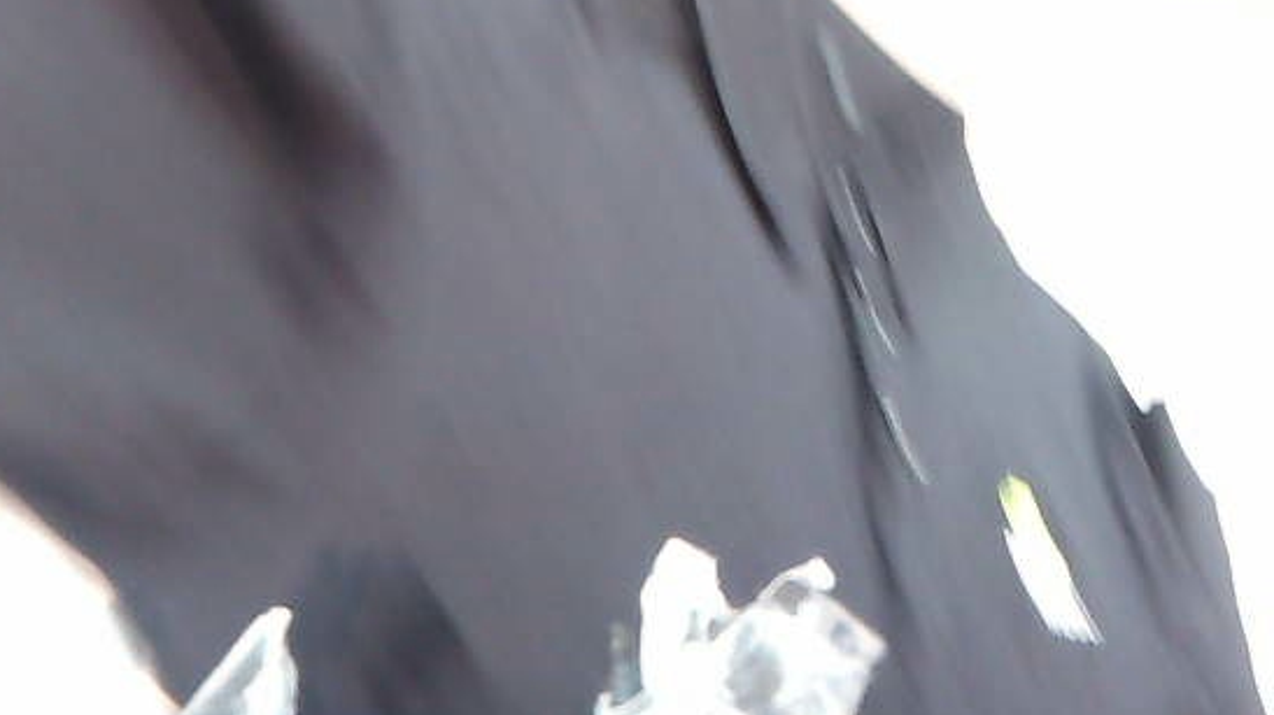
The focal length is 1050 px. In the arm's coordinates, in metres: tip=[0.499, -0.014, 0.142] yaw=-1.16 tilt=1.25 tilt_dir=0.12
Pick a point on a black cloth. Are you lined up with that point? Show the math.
Black cloth: pixel (385, 255)
Spot straight below the gripper: below the picture
Offset right in the picture ~ 0.043 m
Offset up in the picture ~ 0.116 m
Picture right, in the arm's axes = (cos(yaw), sin(yaw)) = (cos(-1.16), sin(-1.16)) = (0.399, -0.917)
Picture up, in the arm's axes = (-sin(yaw), cos(yaw)) = (0.917, 0.399)
Move = offset right * picture right + offset up * picture up = 0.043 * (0.399, -0.917) + 0.116 * (0.917, 0.399) = (0.124, 0.007) m
Target = tip + move = (0.499, -0.014) + (0.124, 0.007) = (0.623, -0.007) m
Distance to move = sqrt(0.124**2 + 0.007**2) = 0.124 m
Lined up (within 0.02 m)? 0.124 >= 0.02, so no
